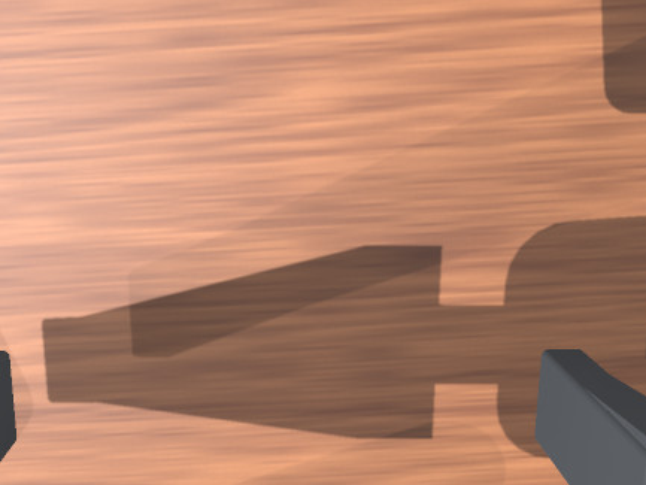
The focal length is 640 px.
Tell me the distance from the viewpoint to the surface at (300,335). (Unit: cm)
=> Approx. 12.4 cm
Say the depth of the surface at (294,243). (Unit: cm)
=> Approx. 12.0 cm
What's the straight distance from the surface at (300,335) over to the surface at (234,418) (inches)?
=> Approx. 0.9 in
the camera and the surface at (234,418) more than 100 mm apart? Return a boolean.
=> True
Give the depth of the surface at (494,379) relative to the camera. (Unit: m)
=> Approx. 0.129 m
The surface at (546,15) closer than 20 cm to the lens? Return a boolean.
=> True
